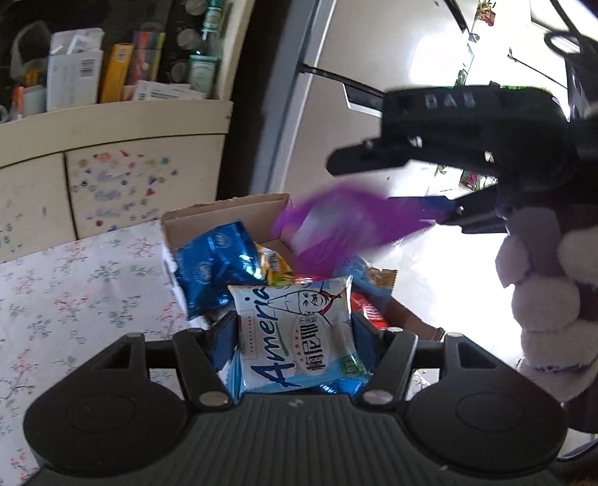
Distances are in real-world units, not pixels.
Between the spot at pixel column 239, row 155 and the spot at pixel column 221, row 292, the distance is 391mm.
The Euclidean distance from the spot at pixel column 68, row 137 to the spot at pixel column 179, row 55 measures 232mm.
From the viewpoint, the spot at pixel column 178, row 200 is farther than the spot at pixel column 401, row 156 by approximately 330mm.
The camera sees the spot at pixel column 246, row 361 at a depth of 119mm.
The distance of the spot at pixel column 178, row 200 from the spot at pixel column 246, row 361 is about 394mm.
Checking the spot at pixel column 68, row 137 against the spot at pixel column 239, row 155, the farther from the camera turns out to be the spot at pixel column 239, row 155.
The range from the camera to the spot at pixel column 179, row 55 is 354mm.
